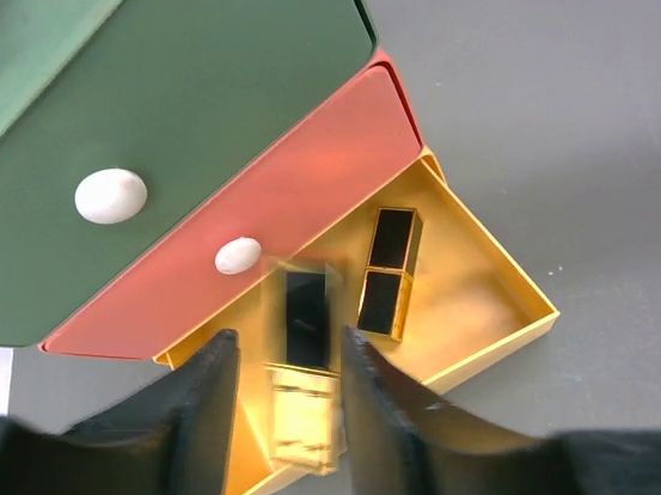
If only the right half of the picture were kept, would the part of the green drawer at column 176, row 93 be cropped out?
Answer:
yes
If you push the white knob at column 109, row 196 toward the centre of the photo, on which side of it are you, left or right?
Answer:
left
